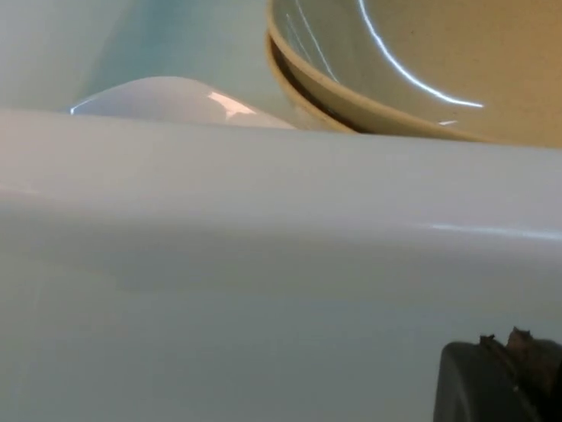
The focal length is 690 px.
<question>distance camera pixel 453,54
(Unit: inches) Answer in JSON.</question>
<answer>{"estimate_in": 15.4}</answer>
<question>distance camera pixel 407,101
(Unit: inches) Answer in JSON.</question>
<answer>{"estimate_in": 14.8}</answer>
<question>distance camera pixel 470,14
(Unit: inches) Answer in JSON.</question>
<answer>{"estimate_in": 15.5}</answer>
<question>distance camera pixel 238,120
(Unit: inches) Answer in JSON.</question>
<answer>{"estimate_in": 12.6}</answer>
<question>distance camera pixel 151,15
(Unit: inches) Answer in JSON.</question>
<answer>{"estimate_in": 20.6}</answer>
